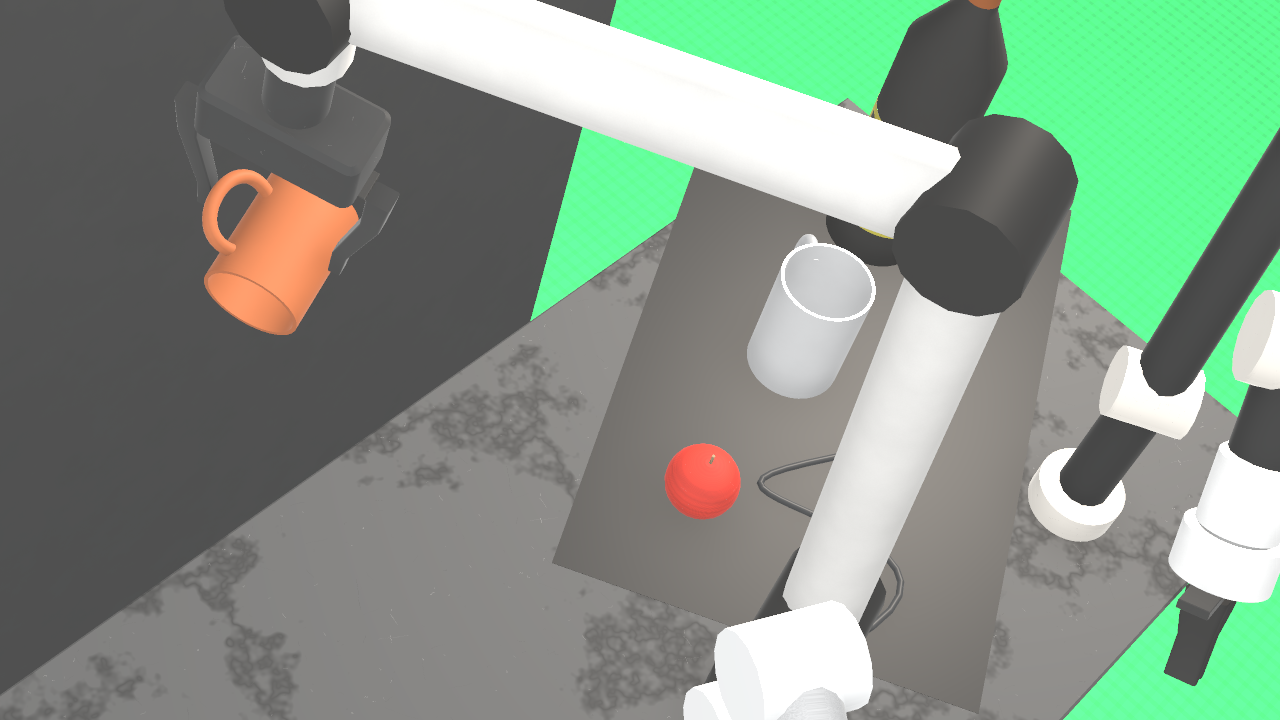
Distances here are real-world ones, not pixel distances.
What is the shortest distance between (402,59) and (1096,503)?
2.594 ft

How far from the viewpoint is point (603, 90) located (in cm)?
102.5

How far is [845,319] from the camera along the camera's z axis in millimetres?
1562

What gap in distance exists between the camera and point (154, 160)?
5.257ft

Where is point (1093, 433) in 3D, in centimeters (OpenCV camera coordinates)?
(36.2, 5.9, 155.2)

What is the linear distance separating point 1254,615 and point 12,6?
6.674 ft

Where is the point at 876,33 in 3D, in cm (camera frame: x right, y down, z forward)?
(40.3, -55.7, 331.6)

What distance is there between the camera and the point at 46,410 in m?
1.746

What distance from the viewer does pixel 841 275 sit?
1.624 m

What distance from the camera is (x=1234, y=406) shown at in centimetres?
299.4

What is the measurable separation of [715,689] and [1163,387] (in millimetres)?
469

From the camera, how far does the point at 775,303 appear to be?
1.588m

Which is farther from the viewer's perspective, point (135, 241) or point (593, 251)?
point (593, 251)

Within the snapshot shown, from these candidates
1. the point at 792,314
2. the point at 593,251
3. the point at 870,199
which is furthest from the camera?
the point at 593,251

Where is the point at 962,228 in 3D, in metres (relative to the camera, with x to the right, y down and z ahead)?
(0.163, -0.066, 0.981)

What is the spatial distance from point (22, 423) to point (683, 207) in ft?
2.034

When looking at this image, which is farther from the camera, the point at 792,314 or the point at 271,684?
the point at 792,314

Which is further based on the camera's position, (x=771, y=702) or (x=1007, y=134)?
(x=771, y=702)

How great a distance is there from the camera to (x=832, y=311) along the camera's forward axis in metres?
1.658

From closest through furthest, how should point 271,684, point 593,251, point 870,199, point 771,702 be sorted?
point 870,199 < point 771,702 < point 271,684 < point 593,251

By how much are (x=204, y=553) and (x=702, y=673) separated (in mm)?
385

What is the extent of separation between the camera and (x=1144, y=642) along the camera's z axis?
8.885ft

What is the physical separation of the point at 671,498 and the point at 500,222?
762 millimetres
